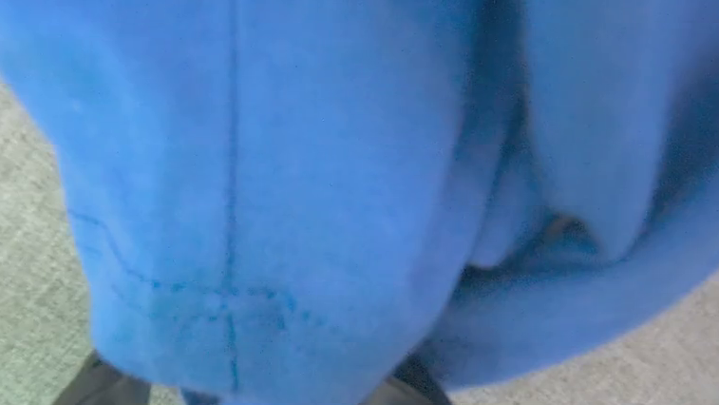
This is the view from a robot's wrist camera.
| the surface at (8, 404) observed depth | 0.072 m. |
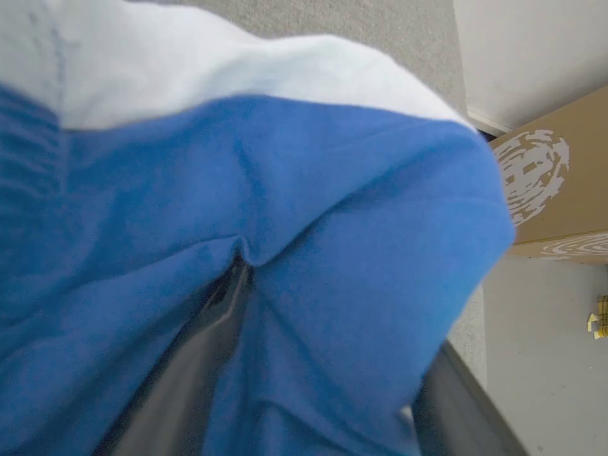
| the surface at (552, 80) observed depth | 0.564 m. |
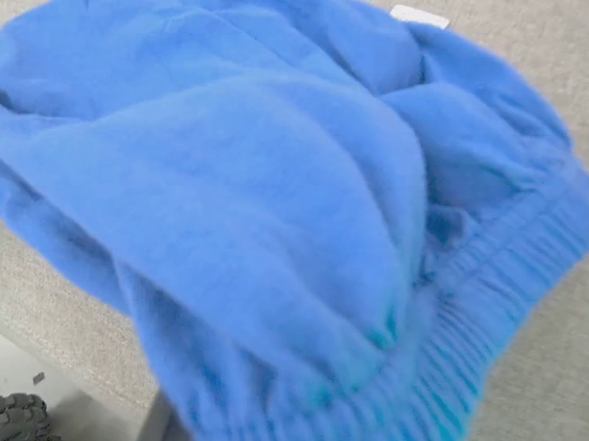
| the surface at (484, 10) observed depth | 0.187 m. |
